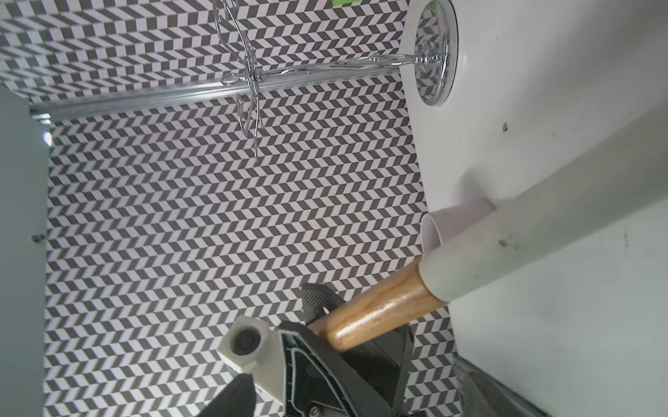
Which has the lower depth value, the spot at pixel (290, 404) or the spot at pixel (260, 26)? The spot at pixel (290, 404).
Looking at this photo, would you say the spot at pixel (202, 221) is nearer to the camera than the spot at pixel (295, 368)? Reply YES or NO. NO.
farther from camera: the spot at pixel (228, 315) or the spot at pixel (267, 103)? The spot at pixel (267, 103).
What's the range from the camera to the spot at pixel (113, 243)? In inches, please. 24.7 inches.
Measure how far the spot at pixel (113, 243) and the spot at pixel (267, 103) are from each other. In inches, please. 19.1 inches.
